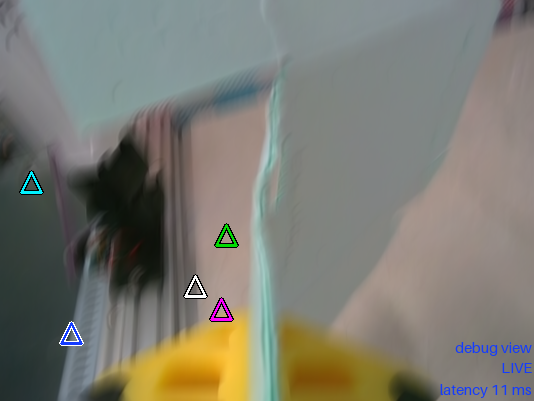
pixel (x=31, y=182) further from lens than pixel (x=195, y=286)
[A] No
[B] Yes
B
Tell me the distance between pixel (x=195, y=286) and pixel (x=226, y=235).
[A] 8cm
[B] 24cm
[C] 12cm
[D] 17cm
A
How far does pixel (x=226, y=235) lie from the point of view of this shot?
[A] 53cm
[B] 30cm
A
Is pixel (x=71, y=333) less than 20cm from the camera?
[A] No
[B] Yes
A
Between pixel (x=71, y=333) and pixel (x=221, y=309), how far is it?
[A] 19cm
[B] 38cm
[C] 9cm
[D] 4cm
A
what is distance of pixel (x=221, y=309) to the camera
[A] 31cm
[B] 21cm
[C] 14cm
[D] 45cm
D
